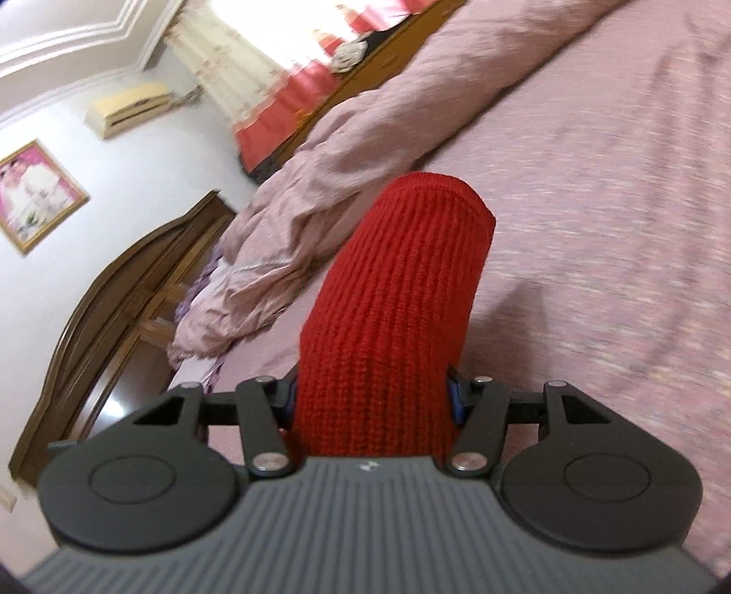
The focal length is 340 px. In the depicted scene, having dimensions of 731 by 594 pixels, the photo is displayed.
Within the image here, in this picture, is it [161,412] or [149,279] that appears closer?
[161,412]

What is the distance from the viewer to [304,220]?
27.92 inches

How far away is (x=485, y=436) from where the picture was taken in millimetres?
65

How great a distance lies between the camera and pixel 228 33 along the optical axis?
2069 mm

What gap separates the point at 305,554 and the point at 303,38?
9.823ft

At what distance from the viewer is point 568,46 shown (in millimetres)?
456

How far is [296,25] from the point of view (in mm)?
2083

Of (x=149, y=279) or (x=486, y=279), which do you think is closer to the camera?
(x=486, y=279)

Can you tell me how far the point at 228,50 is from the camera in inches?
84.73

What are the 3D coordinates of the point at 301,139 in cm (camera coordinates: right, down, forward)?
(-52.1, -107.6, 239.7)

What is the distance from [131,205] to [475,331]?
6.980 feet

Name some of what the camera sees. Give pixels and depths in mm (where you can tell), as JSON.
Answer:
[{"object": "sheet", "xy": [617, 206], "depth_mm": 222}, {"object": "sweater", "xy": [398, 297]}, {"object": "wooden headboard", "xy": [114, 320], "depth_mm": 1251}]

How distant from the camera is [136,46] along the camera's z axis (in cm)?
189.4

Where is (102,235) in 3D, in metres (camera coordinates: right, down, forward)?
(-1.479, -0.248, 1.432)

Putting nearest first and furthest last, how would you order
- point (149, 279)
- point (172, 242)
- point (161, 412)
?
point (161, 412)
point (149, 279)
point (172, 242)

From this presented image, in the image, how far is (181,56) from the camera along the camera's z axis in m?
2.15

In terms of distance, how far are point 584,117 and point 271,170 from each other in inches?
100.07

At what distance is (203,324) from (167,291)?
26.96 inches
